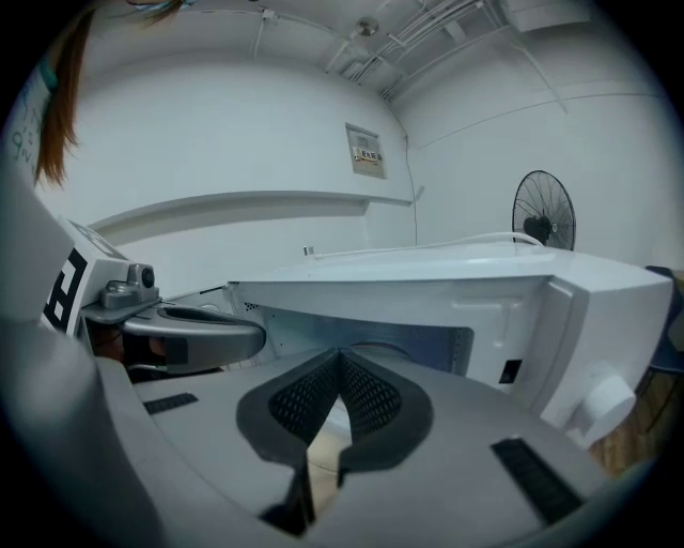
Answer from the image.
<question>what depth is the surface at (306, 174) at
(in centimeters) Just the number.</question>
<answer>103.1</answer>
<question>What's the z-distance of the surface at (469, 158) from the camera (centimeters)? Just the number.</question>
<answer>109.7</answer>
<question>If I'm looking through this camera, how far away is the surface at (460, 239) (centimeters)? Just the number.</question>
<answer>135.6</answer>
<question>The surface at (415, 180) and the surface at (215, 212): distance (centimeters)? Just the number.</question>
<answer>193.0</answer>
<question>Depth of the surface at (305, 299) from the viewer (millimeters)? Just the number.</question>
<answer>144</answer>
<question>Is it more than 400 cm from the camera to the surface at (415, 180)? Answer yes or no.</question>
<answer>No.</answer>
